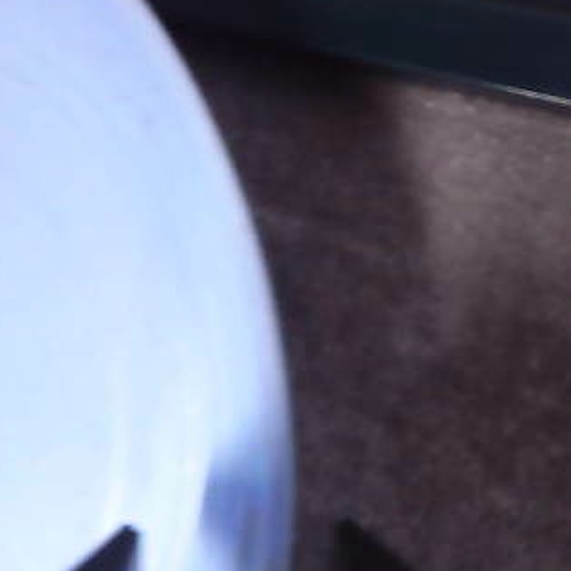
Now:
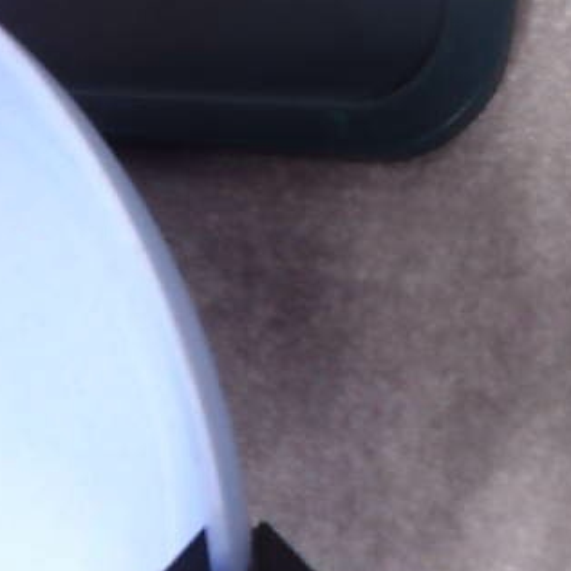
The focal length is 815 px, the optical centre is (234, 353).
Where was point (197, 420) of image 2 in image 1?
moved
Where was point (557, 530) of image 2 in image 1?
out of view
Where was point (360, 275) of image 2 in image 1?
out of view
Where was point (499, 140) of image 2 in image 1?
out of view
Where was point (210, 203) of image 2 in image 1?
[463, 187]
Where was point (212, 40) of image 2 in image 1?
out of view
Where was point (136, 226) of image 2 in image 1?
moved
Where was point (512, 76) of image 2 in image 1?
out of view
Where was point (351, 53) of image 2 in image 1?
out of view
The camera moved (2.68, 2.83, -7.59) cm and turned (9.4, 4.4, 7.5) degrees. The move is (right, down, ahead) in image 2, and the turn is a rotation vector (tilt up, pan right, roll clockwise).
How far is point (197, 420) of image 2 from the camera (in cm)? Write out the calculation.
Match in image 1: it moved, so can't triangulate
Estimated depth: about 9.5 cm
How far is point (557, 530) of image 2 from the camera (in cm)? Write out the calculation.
Match in image 1: out of view, so can't triangulate
Estimated depth: about 16.4 cm
